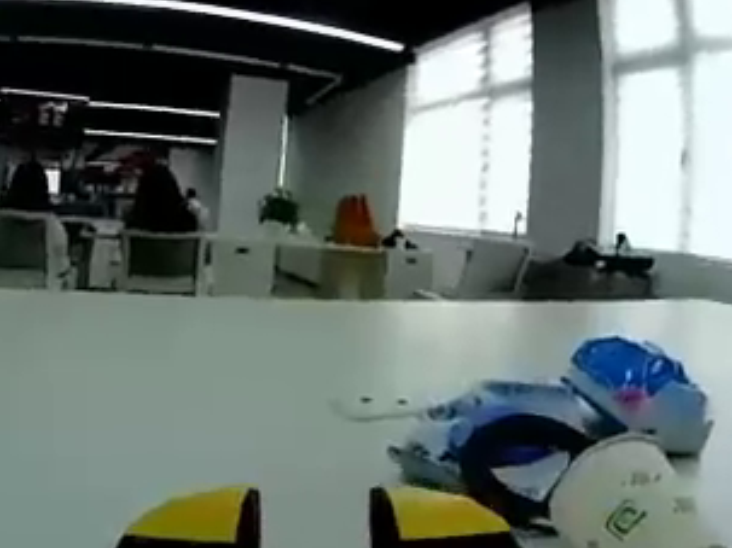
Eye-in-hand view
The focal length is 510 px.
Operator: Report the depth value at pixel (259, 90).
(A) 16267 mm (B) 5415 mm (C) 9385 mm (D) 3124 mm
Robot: B
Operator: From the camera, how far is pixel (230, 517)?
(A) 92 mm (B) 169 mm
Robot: A
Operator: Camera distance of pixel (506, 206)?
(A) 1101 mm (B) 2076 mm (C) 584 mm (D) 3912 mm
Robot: D
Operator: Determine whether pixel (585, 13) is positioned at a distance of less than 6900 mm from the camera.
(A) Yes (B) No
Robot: A
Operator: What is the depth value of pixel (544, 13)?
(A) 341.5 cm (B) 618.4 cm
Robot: A
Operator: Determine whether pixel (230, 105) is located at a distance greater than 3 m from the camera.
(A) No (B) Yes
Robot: B
